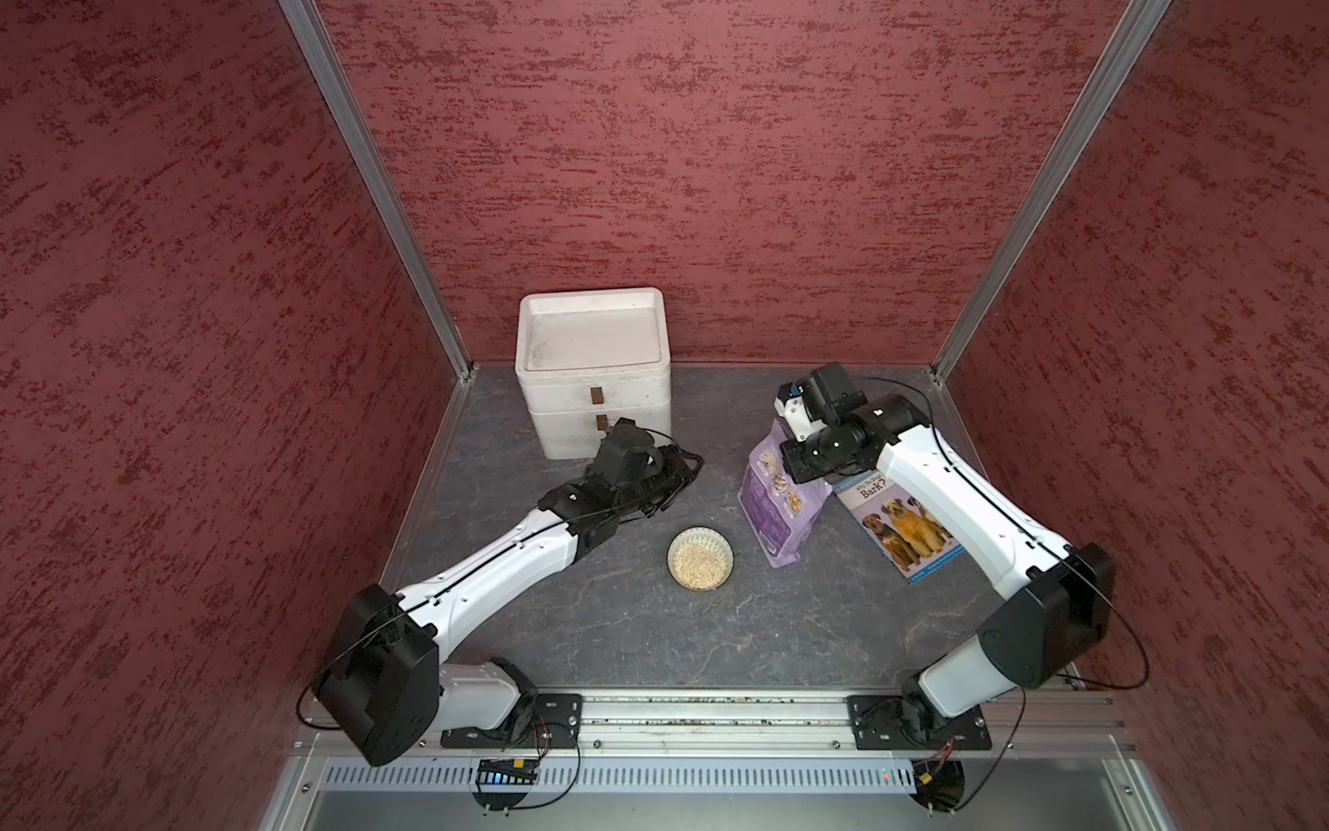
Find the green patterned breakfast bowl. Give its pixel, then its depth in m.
(699, 558), 0.866 m
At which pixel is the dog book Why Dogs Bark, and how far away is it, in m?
(902, 541), 0.926 m
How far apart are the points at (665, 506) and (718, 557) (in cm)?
21.0
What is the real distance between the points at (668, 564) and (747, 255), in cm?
62.5
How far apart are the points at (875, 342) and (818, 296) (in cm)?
21.1
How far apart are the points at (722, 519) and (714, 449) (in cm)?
16.5
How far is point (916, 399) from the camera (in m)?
1.185
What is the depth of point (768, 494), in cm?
87.3
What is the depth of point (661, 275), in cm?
106.6
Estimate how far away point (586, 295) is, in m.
0.966
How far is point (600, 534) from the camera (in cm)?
59.5
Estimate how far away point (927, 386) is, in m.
1.199
